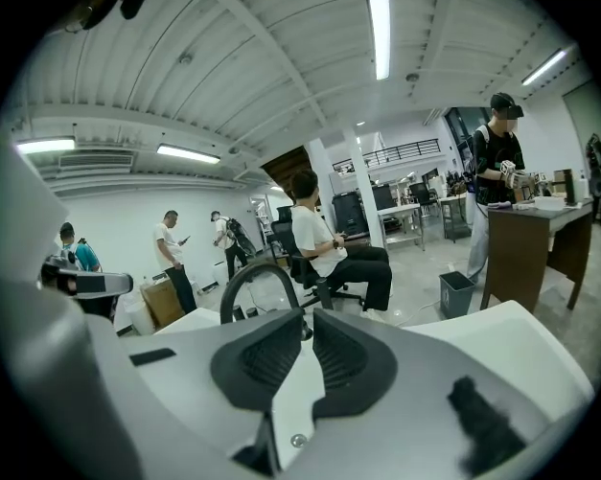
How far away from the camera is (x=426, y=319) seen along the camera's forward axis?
0.849 meters

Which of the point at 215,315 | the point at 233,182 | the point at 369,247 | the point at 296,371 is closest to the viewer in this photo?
the point at 296,371

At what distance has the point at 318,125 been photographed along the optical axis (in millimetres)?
2507

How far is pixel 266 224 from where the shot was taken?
5.433 metres

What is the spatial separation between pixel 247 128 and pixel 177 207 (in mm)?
2412

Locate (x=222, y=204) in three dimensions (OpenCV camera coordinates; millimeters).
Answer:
(-2340, -1061, 4014)

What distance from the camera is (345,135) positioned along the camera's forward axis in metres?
2.414

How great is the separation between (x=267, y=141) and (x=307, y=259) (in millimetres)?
3077

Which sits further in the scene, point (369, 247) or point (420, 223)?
point (420, 223)

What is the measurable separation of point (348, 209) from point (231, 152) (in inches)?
102.93

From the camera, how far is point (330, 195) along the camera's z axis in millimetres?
3750

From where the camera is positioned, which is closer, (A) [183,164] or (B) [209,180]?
(A) [183,164]

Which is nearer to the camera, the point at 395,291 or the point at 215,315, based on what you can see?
the point at 215,315

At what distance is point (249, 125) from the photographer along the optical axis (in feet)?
7.189

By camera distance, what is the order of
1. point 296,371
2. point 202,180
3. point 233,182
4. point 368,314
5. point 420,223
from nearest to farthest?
point 296,371 < point 368,314 < point 420,223 < point 202,180 < point 233,182

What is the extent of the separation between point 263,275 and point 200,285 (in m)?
1.602

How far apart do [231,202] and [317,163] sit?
9.511 feet

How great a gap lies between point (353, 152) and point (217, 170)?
3.454 meters

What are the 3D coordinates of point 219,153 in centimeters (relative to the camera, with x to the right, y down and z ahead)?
(-185.7, -194.5, 275.7)

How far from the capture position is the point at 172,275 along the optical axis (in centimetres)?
153.8

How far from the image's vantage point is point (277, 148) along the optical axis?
2970 mm

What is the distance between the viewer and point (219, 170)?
11.374 ft

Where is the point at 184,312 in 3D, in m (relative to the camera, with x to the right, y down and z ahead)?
(-1.954, 1.223, 1.922)
